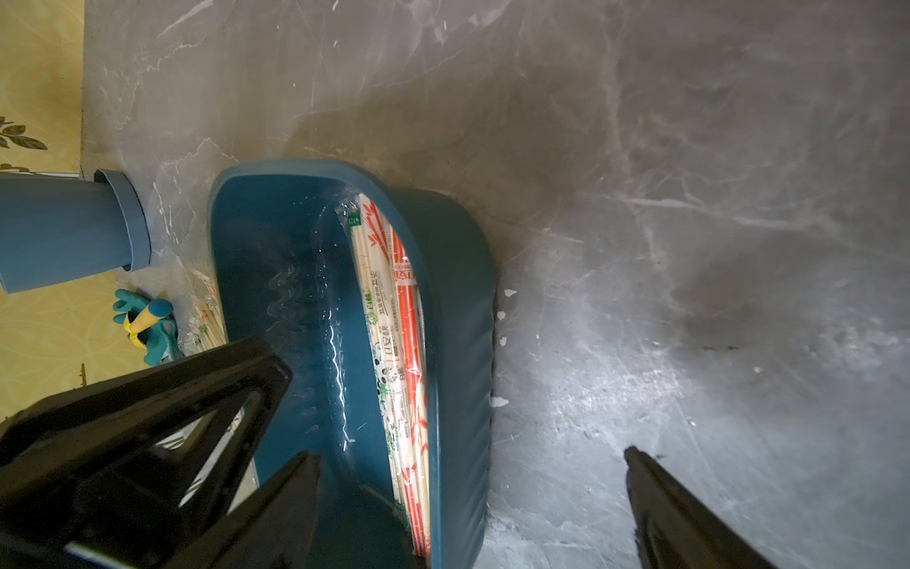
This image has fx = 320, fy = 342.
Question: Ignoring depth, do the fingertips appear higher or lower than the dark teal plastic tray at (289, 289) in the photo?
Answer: lower

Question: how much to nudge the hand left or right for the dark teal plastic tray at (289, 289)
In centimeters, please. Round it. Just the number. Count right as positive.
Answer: -12

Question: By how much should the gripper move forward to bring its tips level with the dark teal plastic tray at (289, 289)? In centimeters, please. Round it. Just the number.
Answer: 13

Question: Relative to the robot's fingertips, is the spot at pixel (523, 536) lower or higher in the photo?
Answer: lower

